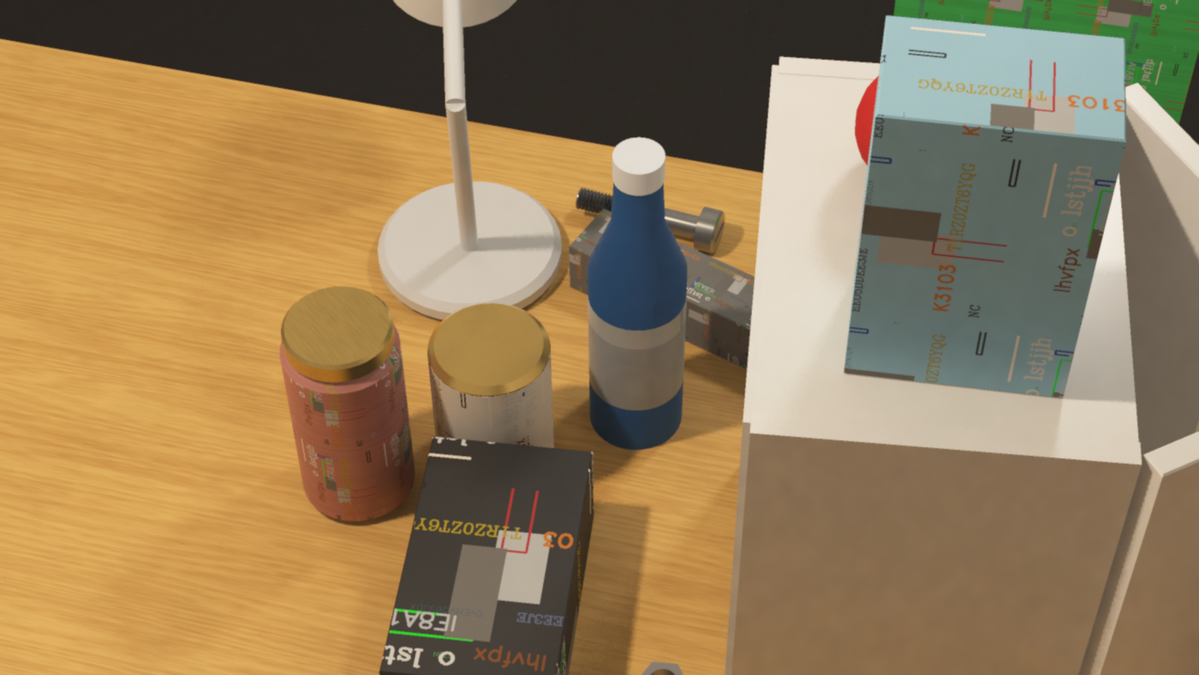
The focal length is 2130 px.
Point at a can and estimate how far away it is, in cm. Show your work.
Location: (492, 376)
Endpoints: (487, 303), (492, 441)
Span in the image = sqrt((492 - 487)**2 + (441 - 303)**2) = 138 px
Real span ~ 8.4 cm
Depth = focal length * real span / span in the image = 2130 * 8.4 / 138 = 129.7 cm
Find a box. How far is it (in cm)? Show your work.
Location: (984, 203)
Endpoints: (864, 192), (1106, 219)
Span in the image = sqrt((1106 - 864)**2 + (219 - 192)**2) = 244 px
Real span ~ 9.9 cm
Depth = focal length * real span / span in the image = 2130 * 9.9 / 244 = 86.4 cm
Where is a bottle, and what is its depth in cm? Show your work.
Location: (636, 307)
Endpoints: (587, 293), (686, 293)
Span in the image = 686 - 587 = 99 px
Real span ~ 5.9 cm
Depth = focal length * real span / span in the image = 2130 * 5.9 / 99 = 126.9 cm
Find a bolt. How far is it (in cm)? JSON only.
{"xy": [678, 221], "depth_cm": 146.8}
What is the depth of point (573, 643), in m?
1.26
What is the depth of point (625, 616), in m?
1.28
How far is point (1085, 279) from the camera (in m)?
0.90
